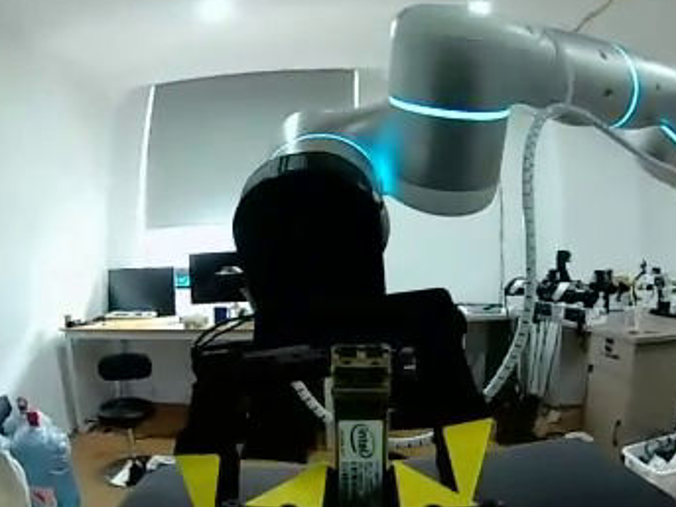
Between point 322,24 and the module at pixel 359,399, the more distant from the lens is point 322,24.
The estimated depth of point 117,79 from the camera is 2.80 meters.
The estimated depth of point 97,358 from the camera is 2.57 meters.
The distance from the camera to point 188,42 is 2.45 meters.
The vector from the module at pixel 359,399 to point 62,290 has a length of 2.91 meters.
In the real scene, point 322,24 and point 188,42 are separated by 0.91 meters, point to point.
In this photo, of point 62,290 and point 611,277, the one closer to the camera is point 611,277.
Point 85,308 is at a depth of 2.61 meters.
